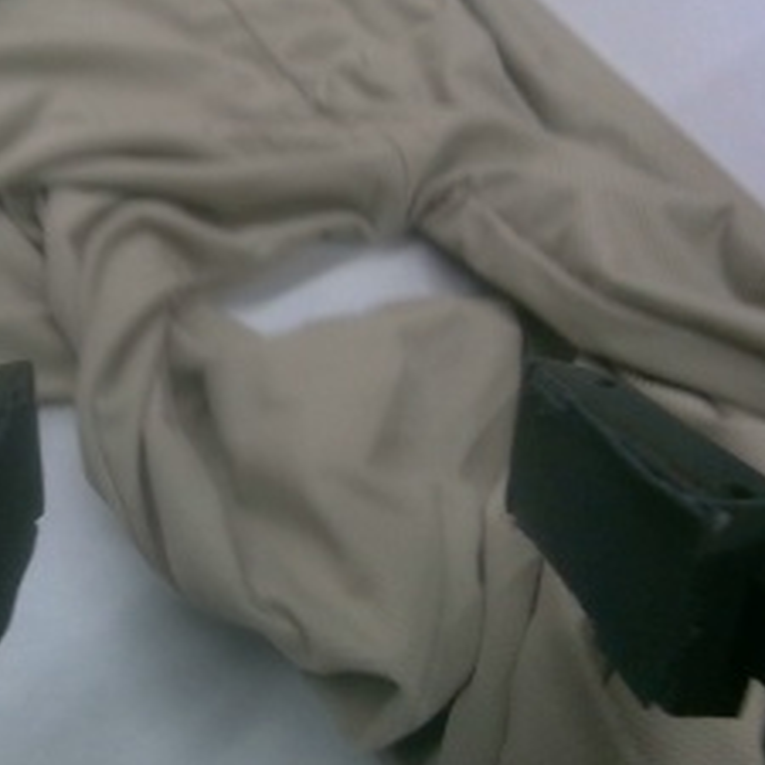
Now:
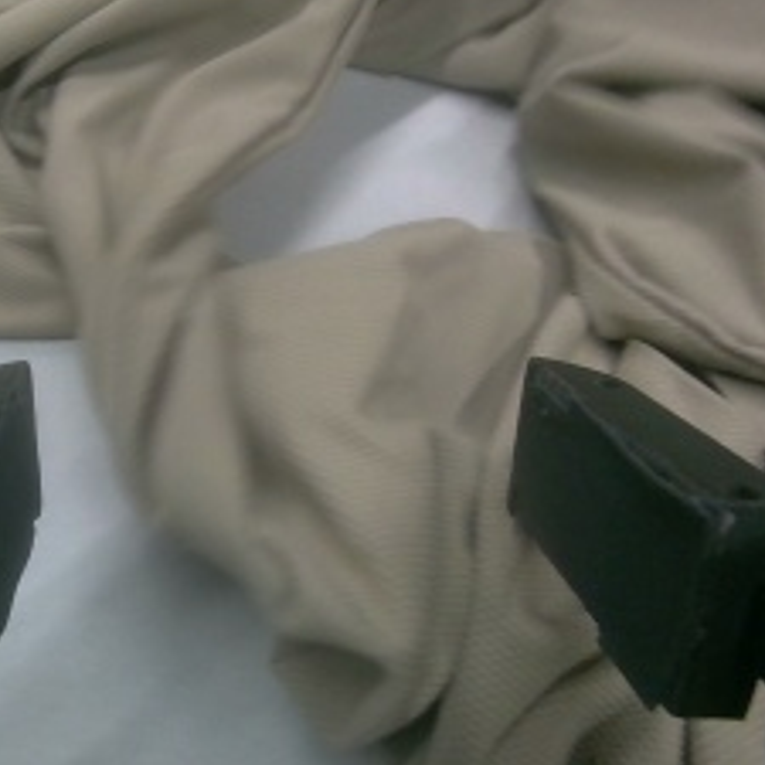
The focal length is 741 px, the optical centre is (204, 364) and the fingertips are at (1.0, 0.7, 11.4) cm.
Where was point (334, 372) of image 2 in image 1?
[339, 432]
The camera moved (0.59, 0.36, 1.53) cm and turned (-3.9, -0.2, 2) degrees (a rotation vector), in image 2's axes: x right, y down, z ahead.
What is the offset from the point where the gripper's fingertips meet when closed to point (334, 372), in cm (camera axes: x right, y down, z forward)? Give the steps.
In image 1: (339, 432)
Lens distortion: small
Corrected for the turn = (339, 432) rotated by (3.9, 0.2, -2) degrees = (343, 377)
Parallax in x = 343 - 334 = 9 px, too small to triangulate
Estimated depth ≈ 10.7 cm
Right of the camera = (x - centre x) × depth / focal length = (334 - 204) × 10.7 / 741 = 1.9 cm
Down from the camera = (y - centre y) × depth / focal length = (372 - 364) × 10.7 / 741 = 0.1 cm
From the fingertips = (right, down, depth) - fingertips = (1.9, 0.1, 10.7) - (1.0, 0.7, 11.4) = (0.9, -0.6, -0.7) cm
Would closing now pinch that exact spot? yes
